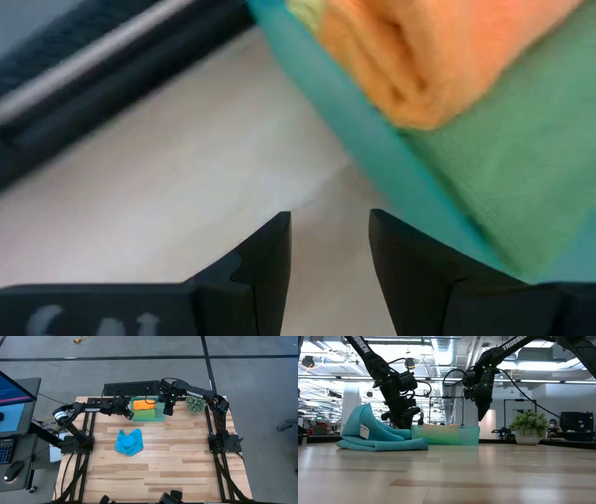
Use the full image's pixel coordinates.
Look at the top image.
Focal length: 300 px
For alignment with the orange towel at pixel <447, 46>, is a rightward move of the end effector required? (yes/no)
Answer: Yes
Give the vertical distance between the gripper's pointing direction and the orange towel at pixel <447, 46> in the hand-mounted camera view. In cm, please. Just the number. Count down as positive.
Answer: -6.0
